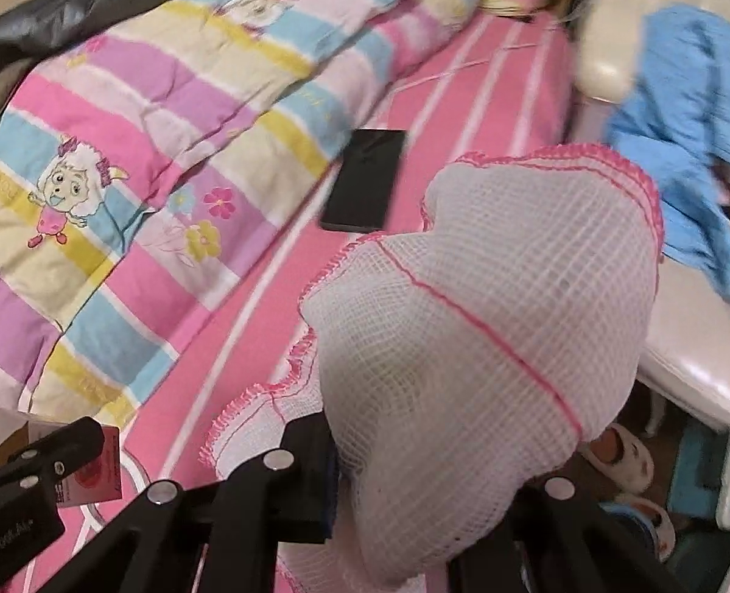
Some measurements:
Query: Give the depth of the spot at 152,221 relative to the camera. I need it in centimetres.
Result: It's roughly 33.3 cm from the lens.
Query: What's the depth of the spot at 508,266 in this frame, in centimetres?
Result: It's about 7.3 cm away.
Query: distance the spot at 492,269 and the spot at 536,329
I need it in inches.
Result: It comes to 0.6 in.
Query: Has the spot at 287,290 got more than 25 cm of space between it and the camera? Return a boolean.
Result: true
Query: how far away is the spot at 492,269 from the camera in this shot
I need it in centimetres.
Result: The spot at 492,269 sits about 7.5 cm away.
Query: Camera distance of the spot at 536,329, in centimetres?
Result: Maybe 6.7 cm.
